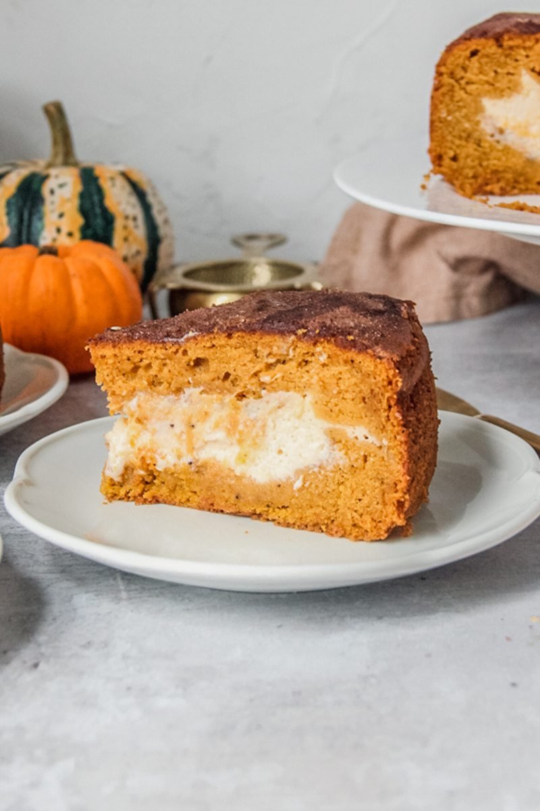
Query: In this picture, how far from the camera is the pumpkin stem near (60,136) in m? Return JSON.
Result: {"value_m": 0.778}
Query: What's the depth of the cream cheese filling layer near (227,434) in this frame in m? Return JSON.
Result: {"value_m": 0.525}
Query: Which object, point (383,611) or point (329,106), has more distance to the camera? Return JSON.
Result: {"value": "point (329,106)"}
